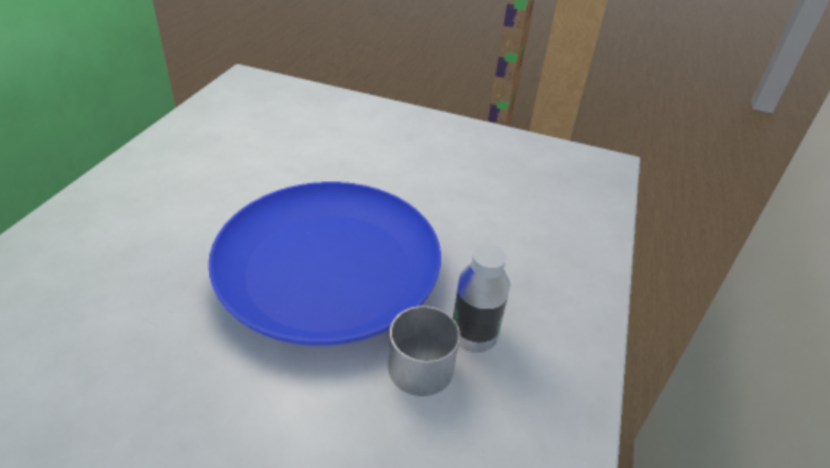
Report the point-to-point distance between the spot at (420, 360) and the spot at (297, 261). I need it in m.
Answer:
0.21
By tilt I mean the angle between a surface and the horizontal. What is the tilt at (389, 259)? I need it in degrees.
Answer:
0
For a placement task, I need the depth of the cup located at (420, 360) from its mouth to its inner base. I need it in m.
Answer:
0.04
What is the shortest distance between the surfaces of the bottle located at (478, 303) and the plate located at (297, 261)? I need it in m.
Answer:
0.03
